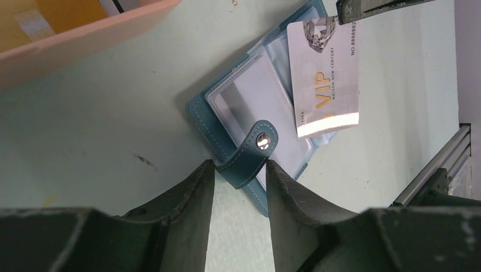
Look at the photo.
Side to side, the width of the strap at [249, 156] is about 0.7 inches.
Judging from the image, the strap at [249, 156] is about 1.6 inches long.
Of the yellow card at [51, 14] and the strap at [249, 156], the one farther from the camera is the strap.
